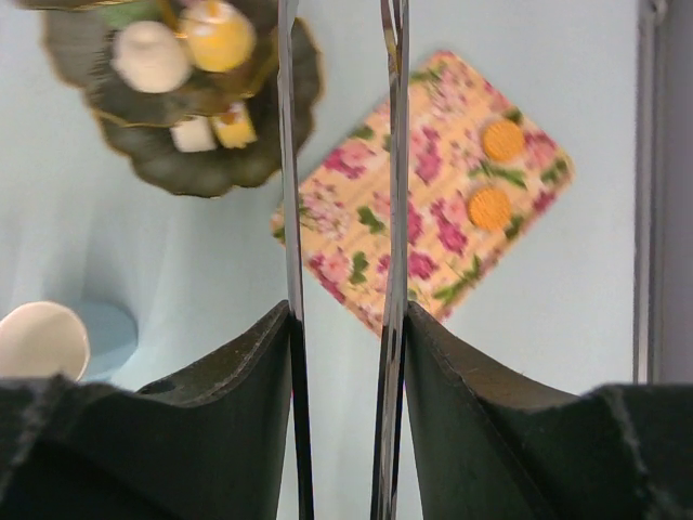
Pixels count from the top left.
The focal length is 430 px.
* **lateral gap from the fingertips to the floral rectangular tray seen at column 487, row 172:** Right 15.6 centimeters
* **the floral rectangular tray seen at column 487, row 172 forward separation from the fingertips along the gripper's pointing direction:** 29.9 centimeters
